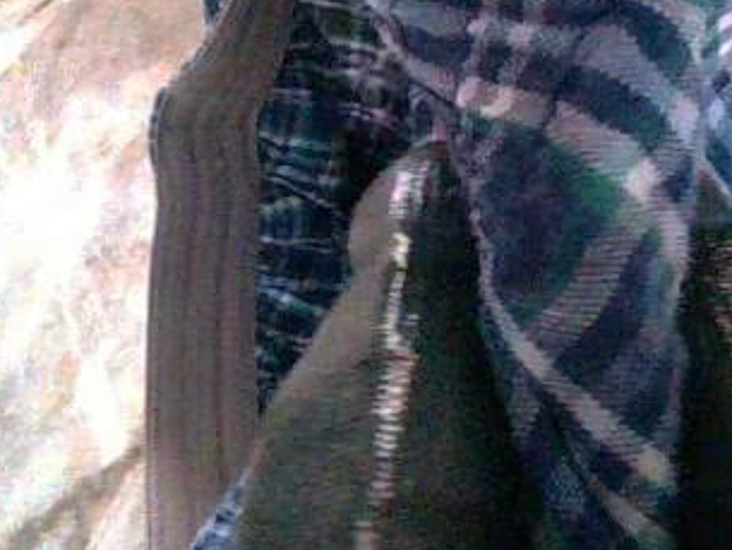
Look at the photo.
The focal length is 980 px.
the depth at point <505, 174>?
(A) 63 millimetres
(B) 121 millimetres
A

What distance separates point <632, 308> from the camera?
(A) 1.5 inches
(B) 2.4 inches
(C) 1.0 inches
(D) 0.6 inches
B

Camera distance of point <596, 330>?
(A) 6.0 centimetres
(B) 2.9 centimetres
A

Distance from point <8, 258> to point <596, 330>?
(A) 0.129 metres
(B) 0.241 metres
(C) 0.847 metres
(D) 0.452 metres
C

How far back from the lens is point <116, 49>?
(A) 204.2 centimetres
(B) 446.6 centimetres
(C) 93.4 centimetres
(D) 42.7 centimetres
C

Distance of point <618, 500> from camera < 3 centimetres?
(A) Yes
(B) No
B

